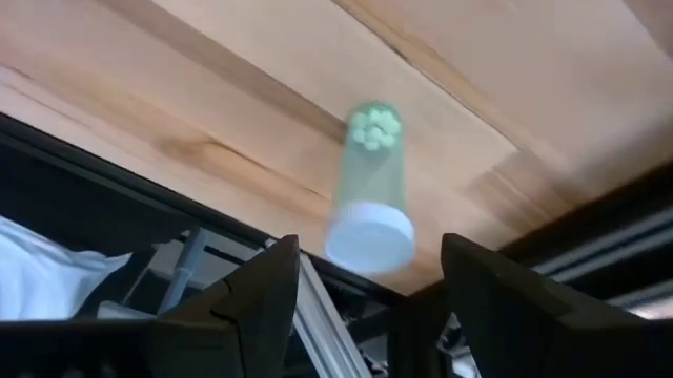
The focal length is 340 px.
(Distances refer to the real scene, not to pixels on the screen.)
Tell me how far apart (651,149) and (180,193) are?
0.739ft

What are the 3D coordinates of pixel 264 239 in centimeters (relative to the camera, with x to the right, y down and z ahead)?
(-4.9, 3.2, 21.4)

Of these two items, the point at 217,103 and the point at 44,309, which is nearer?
the point at 217,103

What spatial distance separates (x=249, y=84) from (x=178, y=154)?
0.06 metres

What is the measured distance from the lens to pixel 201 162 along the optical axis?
17.1 centimetres

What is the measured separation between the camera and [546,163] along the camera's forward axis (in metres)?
0.15

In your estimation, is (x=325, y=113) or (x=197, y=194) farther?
(x=197, y=194)

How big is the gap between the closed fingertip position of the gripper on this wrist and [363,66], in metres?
0.07

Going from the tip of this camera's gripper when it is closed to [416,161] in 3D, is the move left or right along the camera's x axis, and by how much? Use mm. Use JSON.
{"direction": "right", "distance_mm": 23}

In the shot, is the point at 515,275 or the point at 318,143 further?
the point at 318,143

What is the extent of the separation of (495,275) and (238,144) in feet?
0.41

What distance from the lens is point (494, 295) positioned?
0.07 metres

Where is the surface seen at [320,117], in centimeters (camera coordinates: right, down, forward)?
(-1.0, -3.0, 14.3)

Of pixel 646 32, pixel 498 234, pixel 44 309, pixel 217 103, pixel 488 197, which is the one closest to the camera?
pixel 646 32

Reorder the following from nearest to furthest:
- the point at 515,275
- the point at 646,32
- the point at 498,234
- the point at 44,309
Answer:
the point at 515,275
the point at 646,32
the point at 498,234
the point at 44,309

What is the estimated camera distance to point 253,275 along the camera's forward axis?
0.07 meters

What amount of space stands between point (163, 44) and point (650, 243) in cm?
21.6

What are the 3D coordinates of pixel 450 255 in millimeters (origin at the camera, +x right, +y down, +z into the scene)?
(31, 19, 97)

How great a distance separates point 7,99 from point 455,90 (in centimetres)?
19.6

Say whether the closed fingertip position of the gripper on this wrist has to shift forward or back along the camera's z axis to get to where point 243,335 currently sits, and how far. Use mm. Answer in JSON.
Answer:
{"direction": "back", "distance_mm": 49}

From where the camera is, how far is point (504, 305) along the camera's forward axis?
0.07m

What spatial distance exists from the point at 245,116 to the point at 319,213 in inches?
2.73

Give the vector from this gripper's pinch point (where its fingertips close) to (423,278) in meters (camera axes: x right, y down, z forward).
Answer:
(0.044, 0.043, 0.122)

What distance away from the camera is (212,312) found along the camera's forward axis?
60 mm

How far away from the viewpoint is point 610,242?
0.15m

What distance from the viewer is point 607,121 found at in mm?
131

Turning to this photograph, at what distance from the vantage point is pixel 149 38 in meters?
0.12
